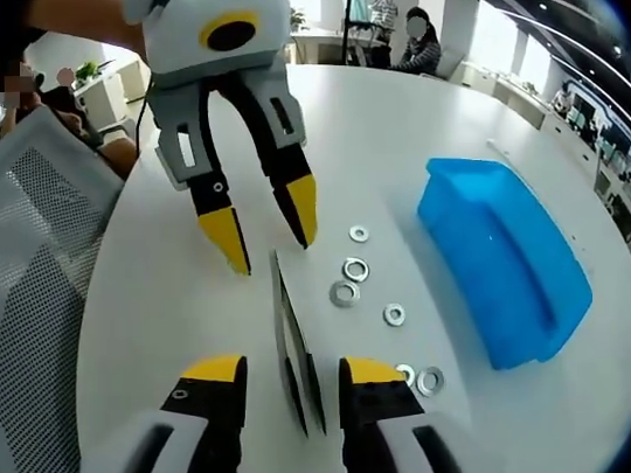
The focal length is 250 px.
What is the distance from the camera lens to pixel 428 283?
0.165 meters

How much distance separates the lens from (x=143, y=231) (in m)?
0.179

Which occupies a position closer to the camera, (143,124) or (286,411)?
(286,411)

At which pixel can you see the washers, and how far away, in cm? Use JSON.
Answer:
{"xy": [354, 268], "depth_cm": 17.0}

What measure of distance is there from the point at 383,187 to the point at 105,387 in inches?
11.17

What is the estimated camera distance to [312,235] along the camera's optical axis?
6.60 inches

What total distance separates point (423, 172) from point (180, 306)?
0.878ft

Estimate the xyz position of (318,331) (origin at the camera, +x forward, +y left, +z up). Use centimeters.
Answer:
(14.0, -0.2, -5.6)

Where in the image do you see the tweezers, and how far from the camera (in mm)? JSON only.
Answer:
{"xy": [291, 335], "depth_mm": 137}

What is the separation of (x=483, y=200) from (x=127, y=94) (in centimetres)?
437.2

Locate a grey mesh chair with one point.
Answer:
(26, 313)

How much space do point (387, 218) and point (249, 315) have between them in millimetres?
134

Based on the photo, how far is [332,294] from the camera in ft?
0.508

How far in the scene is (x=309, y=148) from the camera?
0.266 metres

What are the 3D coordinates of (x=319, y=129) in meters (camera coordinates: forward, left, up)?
(0.299, -0.007, 0.139)

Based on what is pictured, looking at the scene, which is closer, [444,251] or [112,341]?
[112,341]

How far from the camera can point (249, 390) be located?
0.372 ft

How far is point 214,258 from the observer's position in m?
0.167

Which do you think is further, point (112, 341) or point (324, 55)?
point (324, 55)

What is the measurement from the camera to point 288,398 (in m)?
0.113
